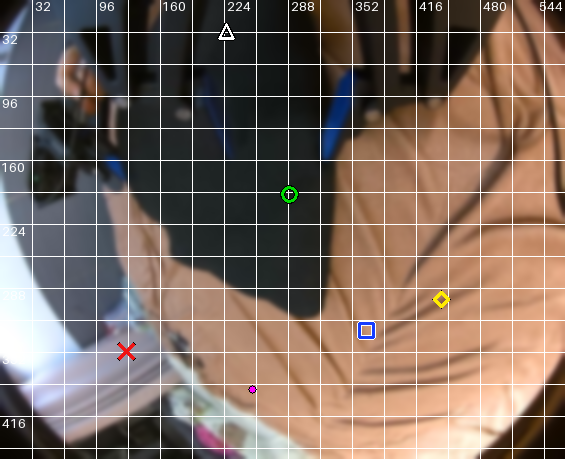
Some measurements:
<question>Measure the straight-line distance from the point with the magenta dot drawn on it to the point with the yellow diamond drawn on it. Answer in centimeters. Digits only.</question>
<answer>38.1</answer>
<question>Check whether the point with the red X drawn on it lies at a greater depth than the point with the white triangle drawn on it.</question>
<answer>yep</answer>
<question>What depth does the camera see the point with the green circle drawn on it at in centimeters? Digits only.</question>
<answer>13.3</answer>
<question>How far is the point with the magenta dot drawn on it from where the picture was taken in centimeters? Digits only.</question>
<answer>31.0</answer>
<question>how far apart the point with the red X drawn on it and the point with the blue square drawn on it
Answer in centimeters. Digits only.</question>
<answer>169.1</answer>
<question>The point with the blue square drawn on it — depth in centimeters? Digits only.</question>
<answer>14.6</answer>
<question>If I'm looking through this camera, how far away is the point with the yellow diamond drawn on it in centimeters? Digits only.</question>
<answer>10.3</answer>
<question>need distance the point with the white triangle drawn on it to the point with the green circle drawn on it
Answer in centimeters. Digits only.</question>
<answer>12.1</answer>
